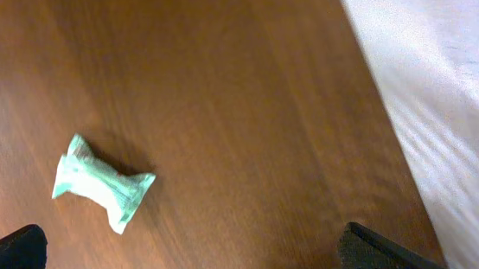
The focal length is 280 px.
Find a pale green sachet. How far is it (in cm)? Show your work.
Location: (87, 177)
Edge pixels: (59, 162), (138, 205)
Size in the image = √((138 − 59)² + (205 − 162)²) = 90 px
Actual size ≈ 11.4 cm
Distance from the camera = focal length × actual size ÷ size in the image = 280 × 11.4 ÷ 90 = 35.5 cm
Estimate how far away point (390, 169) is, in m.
0.465
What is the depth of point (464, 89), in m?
0.344
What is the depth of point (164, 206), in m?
0.401
